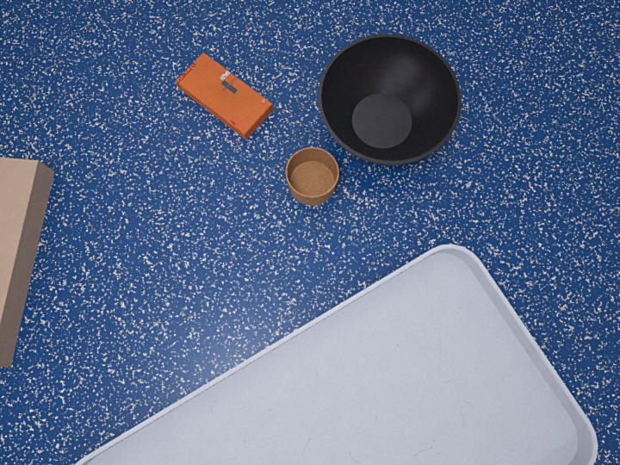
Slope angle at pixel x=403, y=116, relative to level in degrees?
0
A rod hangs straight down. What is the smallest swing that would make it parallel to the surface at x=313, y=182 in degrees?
90
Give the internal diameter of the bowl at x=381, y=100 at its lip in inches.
4.2
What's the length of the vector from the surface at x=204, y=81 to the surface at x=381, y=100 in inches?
6.0
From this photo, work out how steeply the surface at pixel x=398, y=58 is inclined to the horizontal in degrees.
57
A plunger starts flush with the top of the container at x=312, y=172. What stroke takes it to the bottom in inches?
0.9
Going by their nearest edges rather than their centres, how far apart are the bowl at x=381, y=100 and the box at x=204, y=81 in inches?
1.8
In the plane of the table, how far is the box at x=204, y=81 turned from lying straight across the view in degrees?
39
